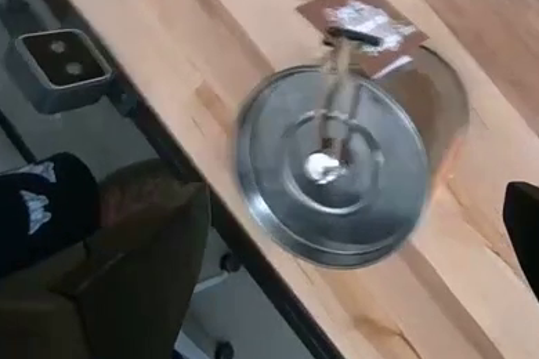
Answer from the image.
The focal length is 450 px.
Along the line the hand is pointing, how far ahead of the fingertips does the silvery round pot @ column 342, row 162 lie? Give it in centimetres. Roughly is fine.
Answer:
5 centimeters
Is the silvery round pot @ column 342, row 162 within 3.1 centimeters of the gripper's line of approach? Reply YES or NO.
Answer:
YES
